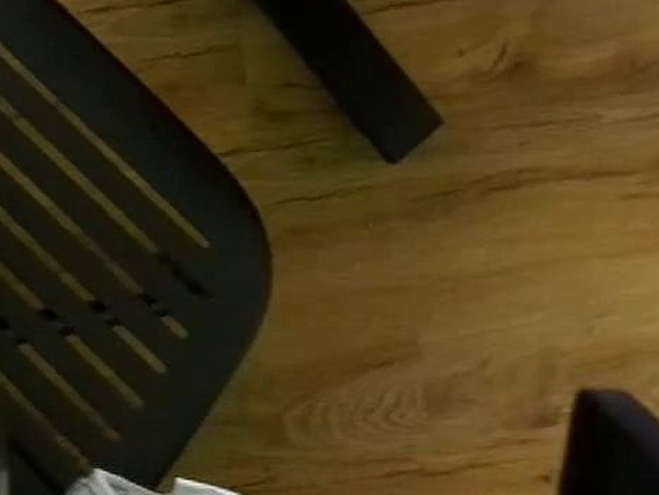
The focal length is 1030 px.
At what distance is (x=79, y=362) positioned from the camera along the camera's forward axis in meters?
0.657

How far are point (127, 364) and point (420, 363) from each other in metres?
0.648

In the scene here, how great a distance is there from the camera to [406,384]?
126.0 centimetres

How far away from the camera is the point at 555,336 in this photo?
4.266 ft

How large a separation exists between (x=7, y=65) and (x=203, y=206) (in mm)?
156

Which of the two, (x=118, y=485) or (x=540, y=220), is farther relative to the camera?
(x=540, y=220)

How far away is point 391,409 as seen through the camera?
1258mm

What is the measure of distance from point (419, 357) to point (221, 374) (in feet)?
2.020

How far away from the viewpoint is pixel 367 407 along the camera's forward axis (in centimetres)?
125.1

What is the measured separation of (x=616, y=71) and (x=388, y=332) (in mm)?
402

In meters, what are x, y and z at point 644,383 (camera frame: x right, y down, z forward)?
(0.365, 0.164, 1.332)

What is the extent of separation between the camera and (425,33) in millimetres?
1248

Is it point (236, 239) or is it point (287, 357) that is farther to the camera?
point (287, 357)

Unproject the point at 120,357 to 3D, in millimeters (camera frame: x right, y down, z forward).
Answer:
(-135, 72, 660)

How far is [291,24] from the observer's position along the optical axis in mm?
1142

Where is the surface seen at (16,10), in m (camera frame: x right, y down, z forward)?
(-0.200, -0.154, 0.646)

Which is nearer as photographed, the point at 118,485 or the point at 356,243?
the point at 118,485

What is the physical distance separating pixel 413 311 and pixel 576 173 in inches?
9.76

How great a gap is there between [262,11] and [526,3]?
322 millimetres

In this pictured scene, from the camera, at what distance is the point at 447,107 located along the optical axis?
125.6cm

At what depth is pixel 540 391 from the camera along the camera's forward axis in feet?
4.266
